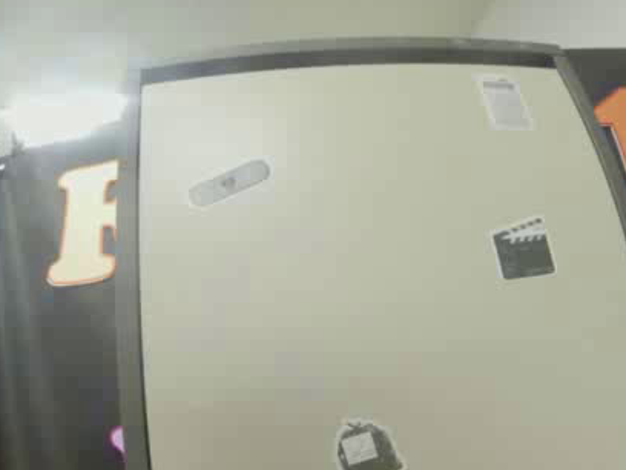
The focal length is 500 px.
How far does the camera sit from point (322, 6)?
1896 millimetres

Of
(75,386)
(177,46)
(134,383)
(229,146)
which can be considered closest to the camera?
(134,383)

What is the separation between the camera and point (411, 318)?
0.270 meters

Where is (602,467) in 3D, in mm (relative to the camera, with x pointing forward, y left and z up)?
(236, -181, -152)

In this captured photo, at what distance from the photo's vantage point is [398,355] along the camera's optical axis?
0.262 meters

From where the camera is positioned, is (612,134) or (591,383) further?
(612,134)

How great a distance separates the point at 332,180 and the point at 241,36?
1.978 m

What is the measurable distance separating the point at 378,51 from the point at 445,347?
24.3cm

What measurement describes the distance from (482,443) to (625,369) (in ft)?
0.366

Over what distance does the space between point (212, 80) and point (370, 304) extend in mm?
206

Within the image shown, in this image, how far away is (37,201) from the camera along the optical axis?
0.932m

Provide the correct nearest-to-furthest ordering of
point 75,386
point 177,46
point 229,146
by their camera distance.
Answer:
point 229,146 → point 75,386 → point 177,46

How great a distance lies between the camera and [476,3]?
1.946 meters

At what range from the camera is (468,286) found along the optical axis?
0.917 feet

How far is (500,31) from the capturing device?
6.326ft

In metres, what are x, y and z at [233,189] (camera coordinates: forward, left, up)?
(0.298, 0.047, 0.032)

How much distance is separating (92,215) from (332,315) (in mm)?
732

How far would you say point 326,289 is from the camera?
275 millimetres

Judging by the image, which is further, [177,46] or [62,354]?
[177,46]

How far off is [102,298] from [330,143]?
646 mm

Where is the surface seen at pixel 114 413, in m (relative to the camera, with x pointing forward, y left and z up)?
(0.728, 0.323, -0.332)

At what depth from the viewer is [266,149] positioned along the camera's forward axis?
0.311m
